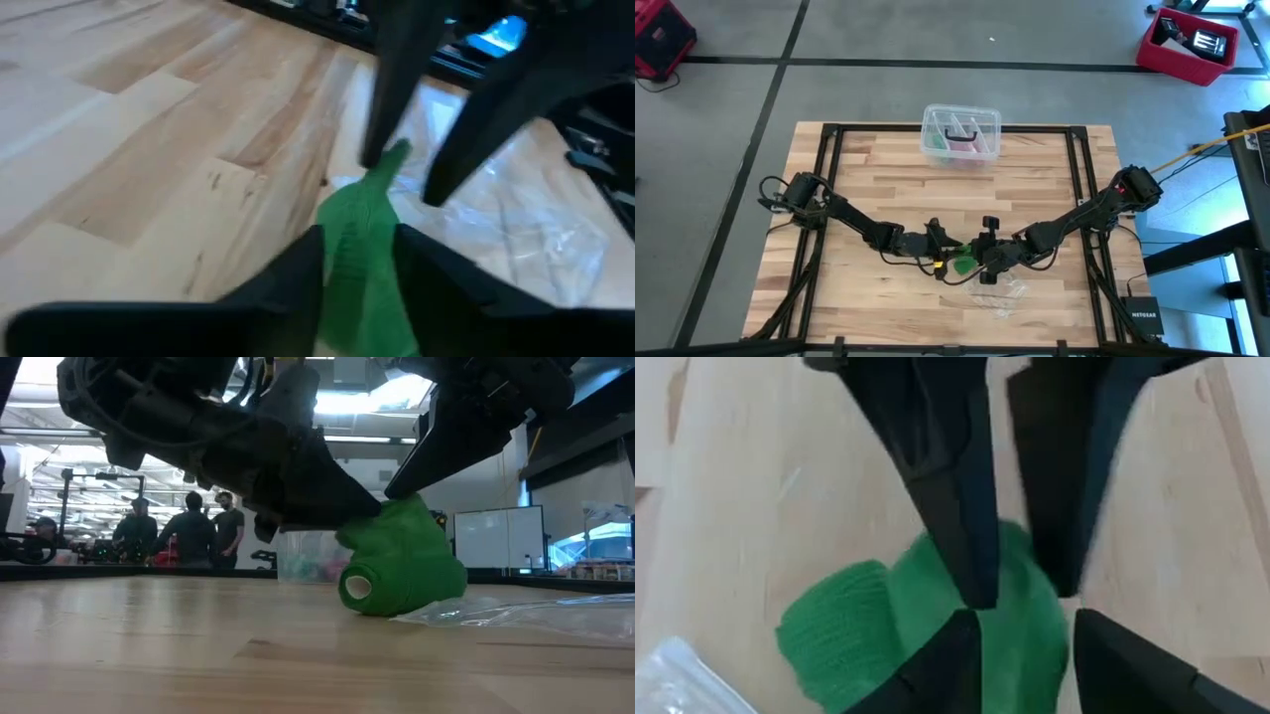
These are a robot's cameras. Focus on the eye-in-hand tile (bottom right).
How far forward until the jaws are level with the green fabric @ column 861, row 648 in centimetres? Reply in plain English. Depth-wise, along the approach, the green fabric @ column 861, row 648 lies in front of the fingers by 2.8 centimeters.
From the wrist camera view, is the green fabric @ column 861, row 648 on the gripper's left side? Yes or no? yes
